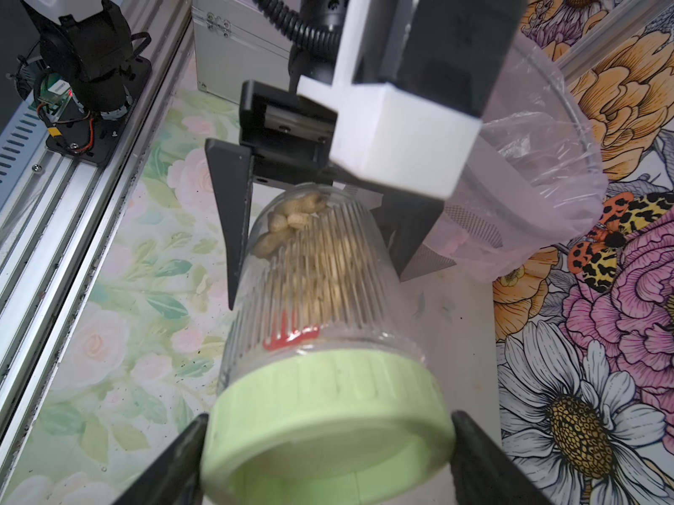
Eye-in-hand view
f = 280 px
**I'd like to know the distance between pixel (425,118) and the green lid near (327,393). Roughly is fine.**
approx. 3 inches

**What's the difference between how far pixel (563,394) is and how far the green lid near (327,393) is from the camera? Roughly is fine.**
approx. 16 inches

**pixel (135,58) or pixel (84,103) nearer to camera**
pixel (84,103)

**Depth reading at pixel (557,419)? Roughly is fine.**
approx. 18 inches

